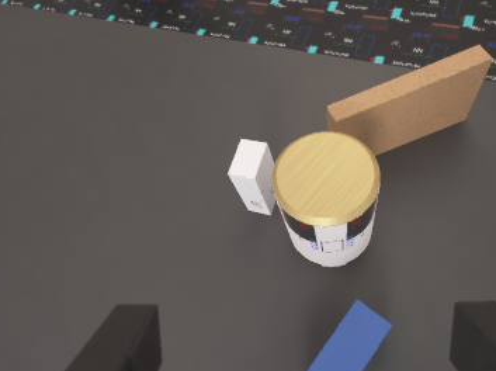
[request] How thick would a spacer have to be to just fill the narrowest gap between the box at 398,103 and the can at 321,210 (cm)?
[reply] 2.4 cm.
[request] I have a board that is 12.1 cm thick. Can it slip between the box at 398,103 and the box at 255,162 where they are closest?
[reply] No.
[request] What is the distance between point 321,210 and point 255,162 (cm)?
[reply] 8.4 cm.
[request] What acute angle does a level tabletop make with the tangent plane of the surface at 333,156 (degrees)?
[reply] 0°.
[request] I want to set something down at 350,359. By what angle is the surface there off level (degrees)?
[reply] 0°.
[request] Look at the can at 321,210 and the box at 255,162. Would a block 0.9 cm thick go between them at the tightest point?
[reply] Yes.
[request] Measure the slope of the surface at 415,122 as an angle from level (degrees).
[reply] 90°.
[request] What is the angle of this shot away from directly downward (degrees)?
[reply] 30°.
